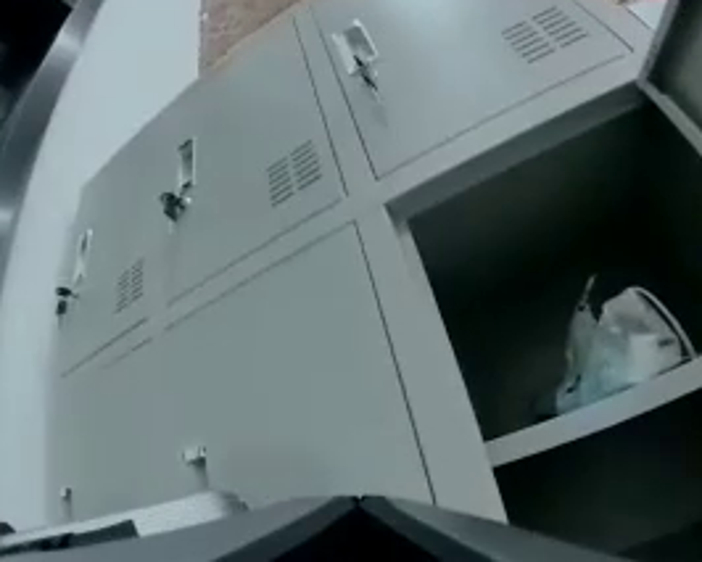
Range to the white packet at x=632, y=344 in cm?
Maybe 25.9cm.
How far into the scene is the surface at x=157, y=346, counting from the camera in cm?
Roughly 43.3cm.
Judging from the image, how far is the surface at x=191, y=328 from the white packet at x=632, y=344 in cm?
roughly 41.2cm
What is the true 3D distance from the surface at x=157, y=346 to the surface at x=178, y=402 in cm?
Around 8.3cm, point to point.
